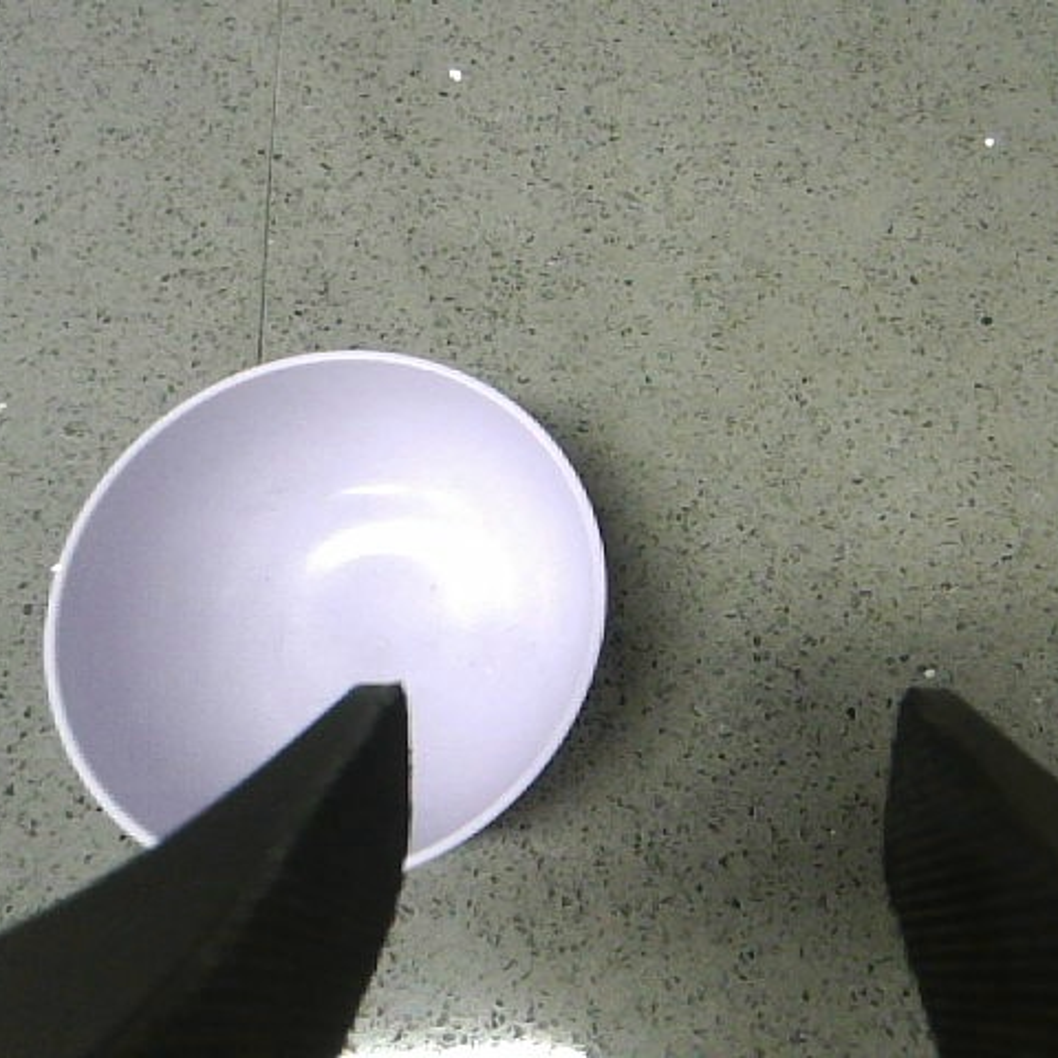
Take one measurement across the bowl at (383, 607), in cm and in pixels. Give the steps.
Real size ≈ 13.5 cm
Endpoints: (54, 580), (603, 626)
Apparent size = √((603 − 54)² + (626 − 580)²) = 551 px
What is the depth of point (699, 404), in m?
0.348
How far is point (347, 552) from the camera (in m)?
0.313
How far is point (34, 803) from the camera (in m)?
0.302
